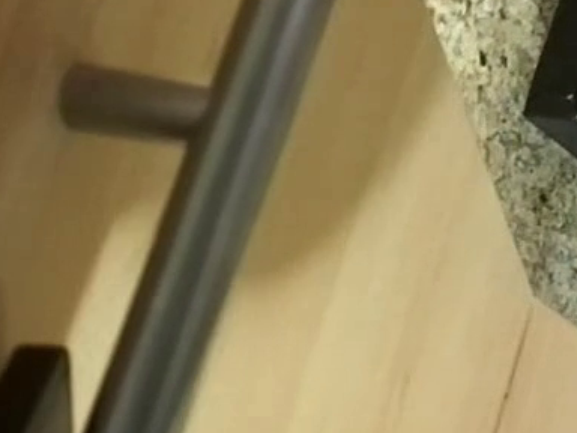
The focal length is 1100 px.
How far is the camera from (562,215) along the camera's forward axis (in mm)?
989

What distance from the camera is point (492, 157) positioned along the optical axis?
0.932 meters

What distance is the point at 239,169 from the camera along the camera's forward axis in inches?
5.37

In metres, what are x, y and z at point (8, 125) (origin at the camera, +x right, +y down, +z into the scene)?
(-0.037, -0.012, 0.143)

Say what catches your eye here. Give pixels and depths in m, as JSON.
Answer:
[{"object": "handle", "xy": [227, 172], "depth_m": 0.136}]

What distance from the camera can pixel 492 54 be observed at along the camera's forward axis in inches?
36.64

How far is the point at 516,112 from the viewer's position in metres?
0.950

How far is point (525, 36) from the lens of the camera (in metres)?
0.955

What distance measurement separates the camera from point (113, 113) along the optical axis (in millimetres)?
153

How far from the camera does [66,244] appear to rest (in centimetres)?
16.1
